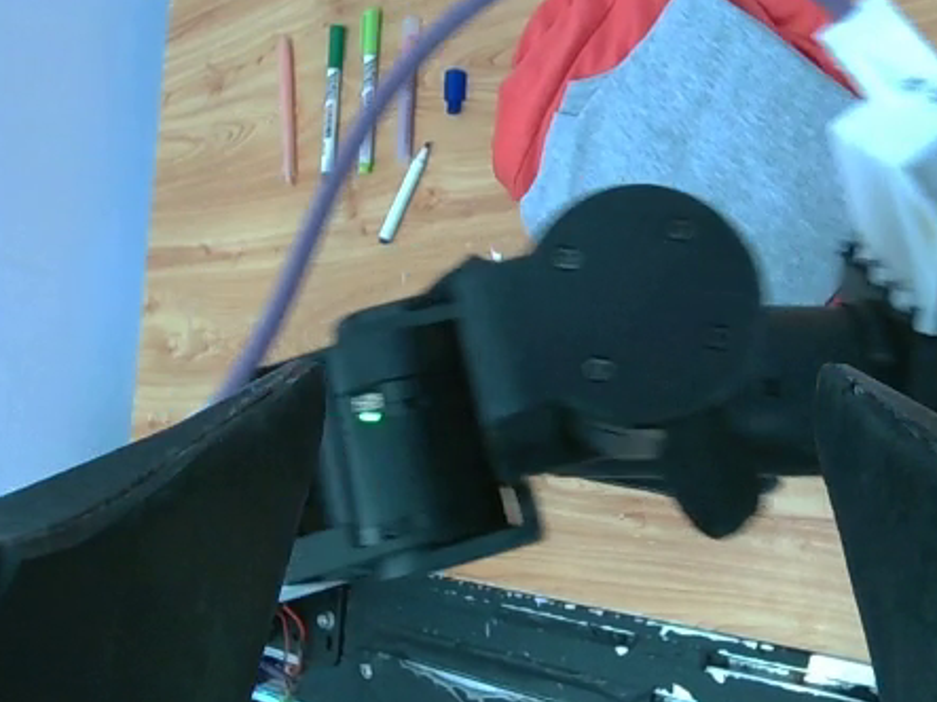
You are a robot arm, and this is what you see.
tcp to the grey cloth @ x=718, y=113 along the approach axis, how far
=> ~28.1cm.
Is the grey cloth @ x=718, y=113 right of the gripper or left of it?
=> Right.
